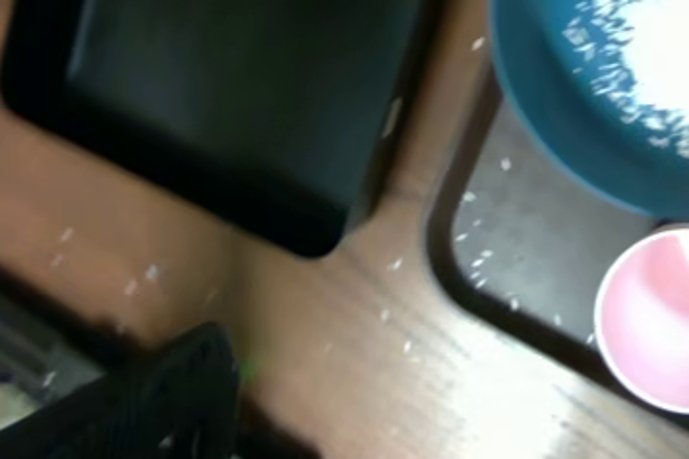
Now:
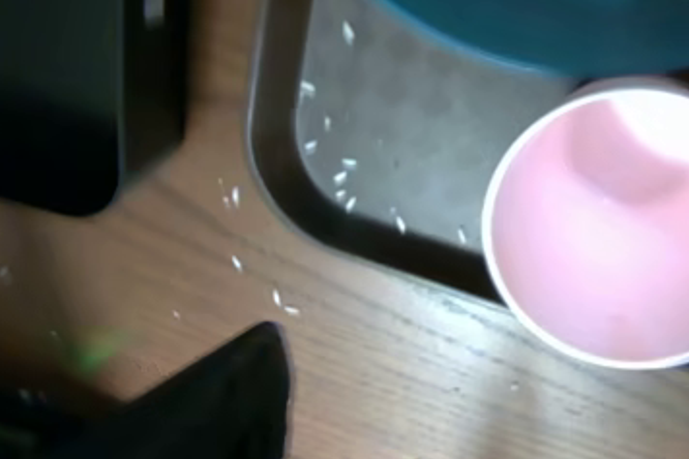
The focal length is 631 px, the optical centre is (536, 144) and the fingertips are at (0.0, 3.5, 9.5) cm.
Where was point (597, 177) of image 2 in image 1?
[664, 290]
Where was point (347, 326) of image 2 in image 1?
[455, 377]
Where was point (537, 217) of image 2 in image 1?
[624, 308]
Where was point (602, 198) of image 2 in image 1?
[666, 306]
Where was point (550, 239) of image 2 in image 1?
[630, 325]
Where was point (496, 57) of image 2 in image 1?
[607, 195]
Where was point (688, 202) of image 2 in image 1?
out of view
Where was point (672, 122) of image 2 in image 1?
out of view
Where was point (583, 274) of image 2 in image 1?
[649, 353]
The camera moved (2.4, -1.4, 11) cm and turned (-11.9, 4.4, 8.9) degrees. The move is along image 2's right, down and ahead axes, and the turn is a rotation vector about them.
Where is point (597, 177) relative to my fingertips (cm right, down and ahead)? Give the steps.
Same point in image 1: (664, 290)
Lens distortion: small, but the point shifts too little to triangulate reliably
Depth ≈ 23.8 cm
Right of the camera = (x − centre x) × depth ÷ focal length = (597 − 536) × 23.8 ÷ 631 = 2.3 cm
Down from the camera = (y − centre y) × depth ÷ focal length = (177 − 144) × 23.8 ÷ 631 = 1.2 cm
Offset = (right, down, depth) − fingertips = (2.3, 1.2, 23.8) − (0.0, 3.5, 9.5) = (2.3, -2.3, 14.3) cm
Would closing now pinch that exact spot? no
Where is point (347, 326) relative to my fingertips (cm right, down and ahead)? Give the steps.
Same point in image 1: (455, 377)
Lens distortion: small
Corrected for the turn = (455, 377) rotated by (11.9, -4.4, -8.9) degrees = (437, 252)
Disparity in x = 437 − 347 = 90 px
Pixels from centre = 437 − 536 = -99 px
Depth = (focal length × move right − pixels from centre × move ahead) ÷ disparity = (631 × 2.4 − (-99) × 11) ÷ 90 = (1514.4 − (-1089)) ÷ 90 = 2603.4 ÷ 90 = 28.9 cm
Right of the camera = (x − centre x) × depth ÷ focal length = (347 − 536) × 28.9 ÷ 631 = -8.7 cm
Down from the camera = (y − centre y) × depth ÷ focal length = (326 − 144) × 28.9 ÷ 631 = 8.3 cm
Offset = (right, down, depth) − fingertips = (-8.7, 8.3, 28.9) − (0.0, 3.5, 9.5) = (-8.7, 4.8, 19.4) cm
Would closing now pinch that exact spot? no
